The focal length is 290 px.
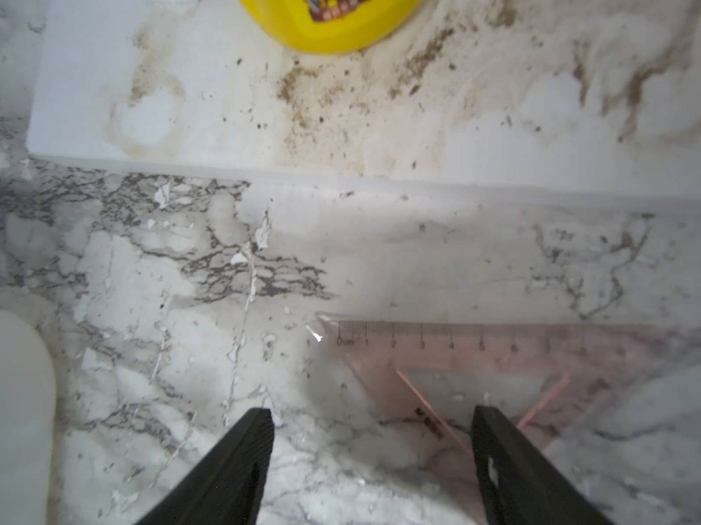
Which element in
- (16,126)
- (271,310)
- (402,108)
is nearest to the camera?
(402,108)

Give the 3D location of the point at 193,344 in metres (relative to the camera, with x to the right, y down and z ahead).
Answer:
(-0.067, 0.032, 0.129)

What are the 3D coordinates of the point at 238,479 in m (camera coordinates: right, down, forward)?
(-0.028, 0.051, 0.076)

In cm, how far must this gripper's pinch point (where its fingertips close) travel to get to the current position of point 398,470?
2.3

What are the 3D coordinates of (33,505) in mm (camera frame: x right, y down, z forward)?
(-135, 97, 133)

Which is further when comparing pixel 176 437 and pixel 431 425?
pixel 176 437

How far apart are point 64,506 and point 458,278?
0.200 metres

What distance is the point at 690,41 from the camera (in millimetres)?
75

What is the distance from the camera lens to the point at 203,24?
11.7 centimetres

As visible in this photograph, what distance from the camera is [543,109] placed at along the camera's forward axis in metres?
0.083

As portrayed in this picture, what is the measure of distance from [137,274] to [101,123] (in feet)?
0.202

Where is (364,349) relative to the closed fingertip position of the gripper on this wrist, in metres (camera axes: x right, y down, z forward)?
(0.000, -0.020, 0.014)

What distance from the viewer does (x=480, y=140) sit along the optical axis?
0.088 metres

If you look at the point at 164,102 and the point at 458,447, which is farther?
the point at 164,102

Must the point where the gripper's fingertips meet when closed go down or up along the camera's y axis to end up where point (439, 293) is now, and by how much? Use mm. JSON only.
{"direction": "up", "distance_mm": 40}

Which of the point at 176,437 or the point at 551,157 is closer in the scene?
the point at 551,157

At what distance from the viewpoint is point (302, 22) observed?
8.3 cm

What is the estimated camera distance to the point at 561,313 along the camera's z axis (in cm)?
9.2

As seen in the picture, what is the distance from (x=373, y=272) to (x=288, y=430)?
0.066 metres

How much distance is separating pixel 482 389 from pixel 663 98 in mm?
94

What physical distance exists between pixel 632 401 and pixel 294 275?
11.8 cm

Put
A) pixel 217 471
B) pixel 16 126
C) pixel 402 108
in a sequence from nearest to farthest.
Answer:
1. pixel 217 471
2. pixel 402 108
3. pixel 16 126

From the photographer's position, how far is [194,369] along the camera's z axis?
0.420 ft

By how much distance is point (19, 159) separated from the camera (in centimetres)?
16.5

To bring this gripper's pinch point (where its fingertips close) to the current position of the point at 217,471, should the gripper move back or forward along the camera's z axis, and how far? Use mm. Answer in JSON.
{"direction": "back", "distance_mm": 27}

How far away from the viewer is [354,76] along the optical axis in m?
0.099

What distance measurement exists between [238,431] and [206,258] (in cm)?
7.3
